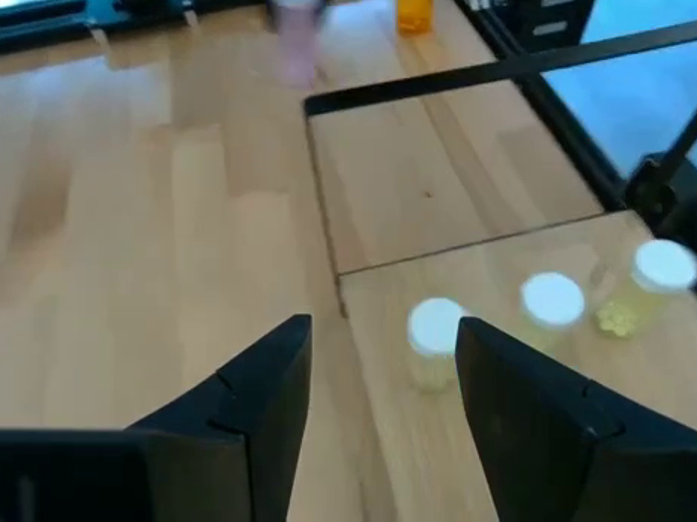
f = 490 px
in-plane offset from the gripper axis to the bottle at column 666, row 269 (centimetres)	right by 13.7, down by 2.5
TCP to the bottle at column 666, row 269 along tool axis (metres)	0.109
